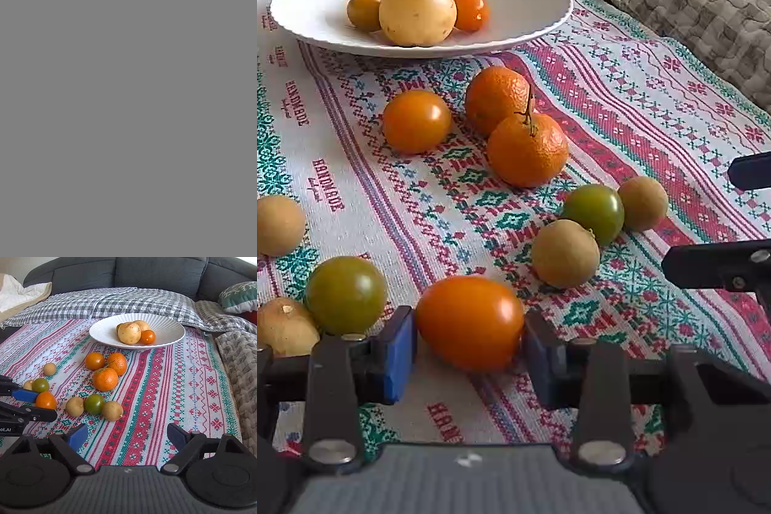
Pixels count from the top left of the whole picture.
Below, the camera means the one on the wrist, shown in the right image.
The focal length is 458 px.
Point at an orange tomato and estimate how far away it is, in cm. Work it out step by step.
Position in the image: (469, 321)
Edges: (458, 369), (478, 276)
Size in the image = sqrt((478 - 458)^2 + (369 - 276)^2) = 95 px
Real size ≈ 3.1 cm
Distance from the camera = focal length * real size / size in the image = 458 * 3.1 / 95 = 14.9 cm
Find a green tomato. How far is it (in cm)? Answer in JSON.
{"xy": [346, 295], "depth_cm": 15.3}
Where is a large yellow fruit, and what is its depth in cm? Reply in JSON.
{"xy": [416, 8], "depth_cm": 26.6}
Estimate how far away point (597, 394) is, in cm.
7.8
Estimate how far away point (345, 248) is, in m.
0.190
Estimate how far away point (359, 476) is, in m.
0.056
